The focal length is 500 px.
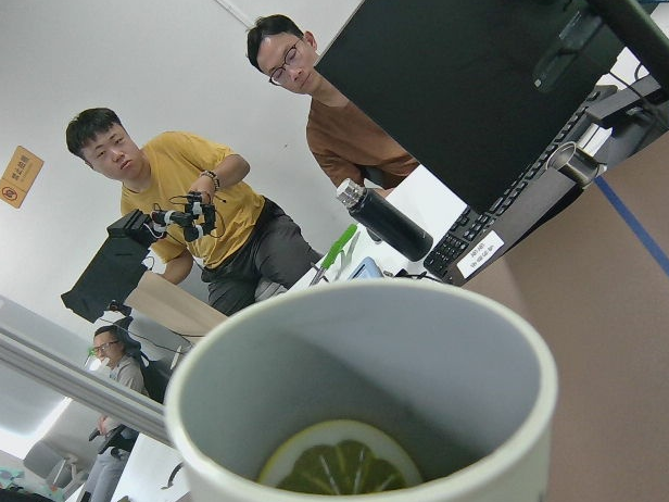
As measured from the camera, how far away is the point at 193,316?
5.337ft

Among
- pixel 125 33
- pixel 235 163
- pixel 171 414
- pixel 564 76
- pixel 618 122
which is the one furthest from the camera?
pixel 125 33

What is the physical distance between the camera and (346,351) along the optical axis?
0.542 feet

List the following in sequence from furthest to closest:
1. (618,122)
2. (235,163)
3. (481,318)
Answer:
(235,163), (618,122), (481,318)

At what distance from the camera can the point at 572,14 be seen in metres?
0.643

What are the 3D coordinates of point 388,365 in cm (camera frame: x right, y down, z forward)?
(1.8, 3.8, 16.6)

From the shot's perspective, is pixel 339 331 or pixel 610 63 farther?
pixel 610 63

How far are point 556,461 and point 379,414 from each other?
0.361 m

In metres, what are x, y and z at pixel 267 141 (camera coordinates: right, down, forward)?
(-0.350, -0.572, 2.619)

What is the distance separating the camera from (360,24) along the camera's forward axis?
58.6 centimetres

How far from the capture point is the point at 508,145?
26.88 inches

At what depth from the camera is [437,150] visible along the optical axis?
66.3 centimetres

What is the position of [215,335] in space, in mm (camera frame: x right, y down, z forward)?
(-33, 23, 139)

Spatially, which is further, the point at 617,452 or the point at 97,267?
the point at 97,267

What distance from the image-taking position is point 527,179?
88.6 centimetres

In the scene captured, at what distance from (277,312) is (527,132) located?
0.628 metres

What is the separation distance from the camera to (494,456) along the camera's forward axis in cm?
9.3

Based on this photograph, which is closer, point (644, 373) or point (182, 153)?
point (644, 373)

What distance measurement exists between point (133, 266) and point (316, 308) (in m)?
1.446

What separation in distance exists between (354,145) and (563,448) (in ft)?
4.466

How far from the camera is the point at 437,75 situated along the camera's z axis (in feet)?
2.056

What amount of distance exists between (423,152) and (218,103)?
206.7 cm

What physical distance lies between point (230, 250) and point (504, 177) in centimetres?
143.3
